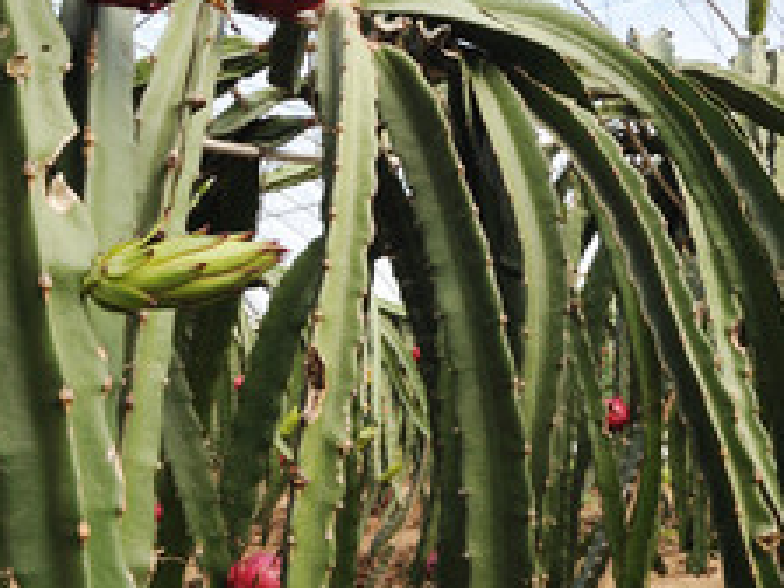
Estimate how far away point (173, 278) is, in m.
0.459
